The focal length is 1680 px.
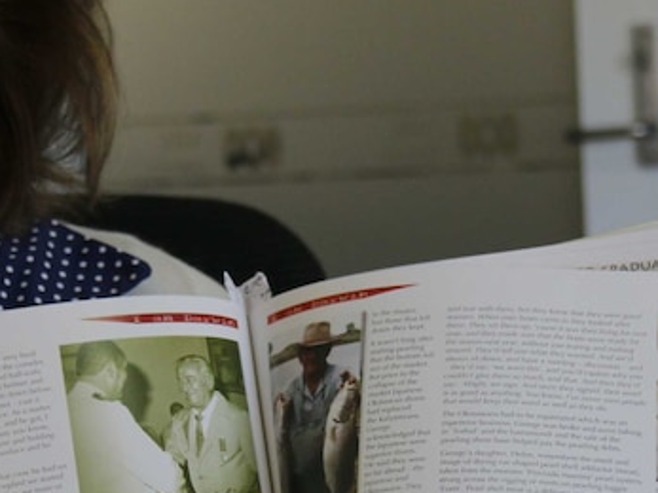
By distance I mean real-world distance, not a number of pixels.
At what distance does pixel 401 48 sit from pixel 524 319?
8.39ft

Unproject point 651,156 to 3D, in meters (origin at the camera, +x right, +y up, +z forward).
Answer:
(0.52, 0.14, 2.70)

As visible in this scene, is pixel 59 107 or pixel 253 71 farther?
pixel 253 71

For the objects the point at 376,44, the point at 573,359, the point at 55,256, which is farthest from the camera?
the point at 376,44

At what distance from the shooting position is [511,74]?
127 inches

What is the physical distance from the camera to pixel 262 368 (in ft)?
2.86

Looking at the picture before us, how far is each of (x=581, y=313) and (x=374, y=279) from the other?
10 centimetres

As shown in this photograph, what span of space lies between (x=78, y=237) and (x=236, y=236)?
23cm

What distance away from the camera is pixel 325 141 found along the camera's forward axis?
339cm

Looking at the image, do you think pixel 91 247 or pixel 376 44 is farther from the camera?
pixel 376 44

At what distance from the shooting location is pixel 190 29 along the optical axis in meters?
3.44

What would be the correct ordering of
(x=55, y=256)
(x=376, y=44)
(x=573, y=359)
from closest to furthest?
1. (x=573, y=359)
2. (x=55, y=256)
3. (x=376, y=44)

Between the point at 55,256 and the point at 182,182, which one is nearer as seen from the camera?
the point at 55,256

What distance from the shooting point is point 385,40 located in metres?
3.34

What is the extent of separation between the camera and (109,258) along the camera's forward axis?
50.2 inches

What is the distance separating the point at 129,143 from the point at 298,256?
78.8 inches

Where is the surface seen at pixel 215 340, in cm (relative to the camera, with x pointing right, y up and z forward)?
(-6, -5, 86)

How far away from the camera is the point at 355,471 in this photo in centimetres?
82

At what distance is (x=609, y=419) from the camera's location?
81cm

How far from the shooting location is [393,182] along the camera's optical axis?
11.0ft

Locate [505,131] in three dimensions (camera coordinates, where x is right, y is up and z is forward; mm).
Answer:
(341, 222, 3257)

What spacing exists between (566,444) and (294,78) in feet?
8.67

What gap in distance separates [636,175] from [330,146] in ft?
2.75
